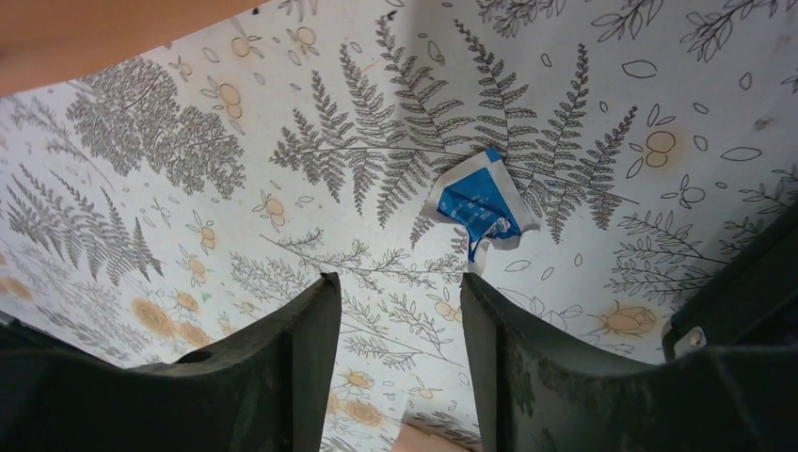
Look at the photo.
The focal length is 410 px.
Query: State whether the blue-and-white packet at [474, 200] appears left or right of the gripper.
Result: right
Query: How far in front of the end effector tip, along its axis, is the blue-and-white packet at [474, 200]?
Result: 38 millimeters
